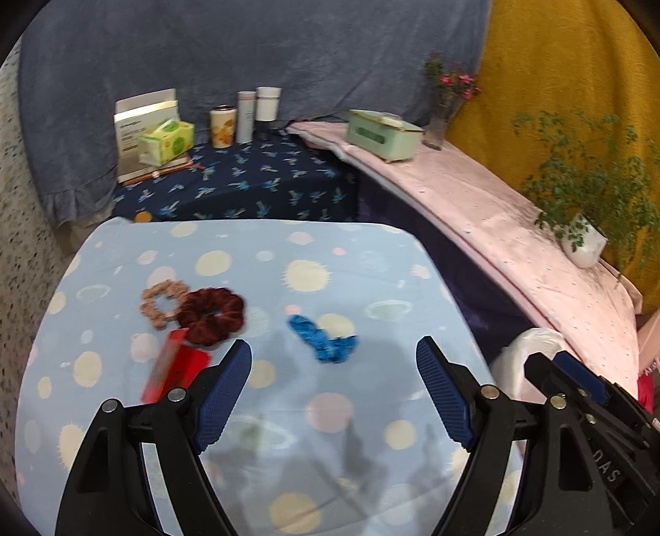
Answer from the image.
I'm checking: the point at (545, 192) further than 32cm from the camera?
Yes.
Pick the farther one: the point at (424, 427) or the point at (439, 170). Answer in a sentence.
The point at (439, 170) is further away.
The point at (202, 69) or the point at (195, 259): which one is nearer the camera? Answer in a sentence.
It looks like the point at (195, 259) is nearer.
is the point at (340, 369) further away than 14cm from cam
Yes.
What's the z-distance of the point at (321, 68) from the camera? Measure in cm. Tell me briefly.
74cm from the camera.
